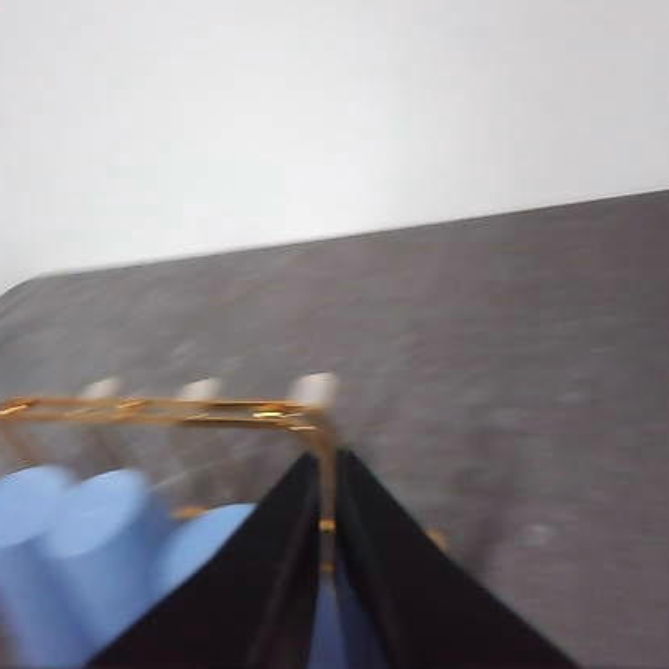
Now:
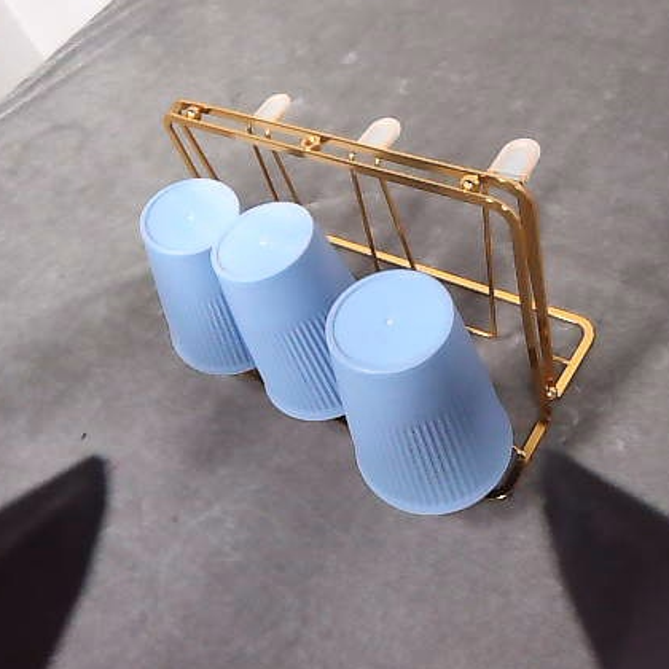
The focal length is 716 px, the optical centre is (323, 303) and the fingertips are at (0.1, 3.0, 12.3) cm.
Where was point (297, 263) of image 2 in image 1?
[129, 524]
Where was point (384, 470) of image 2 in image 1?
out of view
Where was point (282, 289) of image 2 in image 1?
[114, 552]
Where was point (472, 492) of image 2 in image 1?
out of view
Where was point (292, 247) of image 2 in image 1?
[122, 509]
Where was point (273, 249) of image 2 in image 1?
[102, 515]
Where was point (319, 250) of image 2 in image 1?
[152, 507]
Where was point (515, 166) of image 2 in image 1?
[315, 395]
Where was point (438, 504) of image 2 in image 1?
out of view
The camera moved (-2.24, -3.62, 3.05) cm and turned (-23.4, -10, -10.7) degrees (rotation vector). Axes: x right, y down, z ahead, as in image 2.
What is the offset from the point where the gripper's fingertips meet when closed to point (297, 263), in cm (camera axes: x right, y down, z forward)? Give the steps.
In image 1: (129, 524)
Lens distortion: small
Corrected for the turn = (129, 524) rotated by (23.4, 10, 10.7) degrees = (255, 198)
Shift in y = 198 - 263 = -65 px
Pixels from centre = 198 - 303 = -105 px
Depth = (focal length × move down - pixels from centre × move ahead) / shift = (716 × (-3.62) - (-105) × 3.05) / (-65) = (-2591.92 - (-320.25)) / (-65) = -2271.67 / (-65) = 34.9 cm
Right of the camera = (x - centre x) × depth / focal length = (297 - 323) × 34.9 / 716 = -1.3 cm
Down from the camera = (y - centre y) × depth / focal length = (263 - 303) × 34.9 / 716 = -1.9 cm
Offset = (right, down, depth) - fingertips = (-1.3, -1.9, 34.9) - (0.1, 3.0, 12.3) = (-1.4, -4.9, 22.6) cm
Would the fingertips close on that exact spot? no
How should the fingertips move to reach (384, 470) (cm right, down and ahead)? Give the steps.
In image 1: out of view, so can't triangulate
Depth by eye ≈ 33.0 cm
Right of the camera = (x - centre x) × depth / focal length = (384 - 323) × 33.0 / 716 = 2.8 cm
Down from the camera = (y - centre y) × depth / focal length = (470 - 303) × 33.0 / 716 = 7.7 cm
Offset = (right, down, depth) - fingertips = (2.8, 7.7, 33.0) - (0.1, 3.0, 12.3) = (2.7, 4.7, 20.7) cm
Would the fingertips close on that exact spot? no
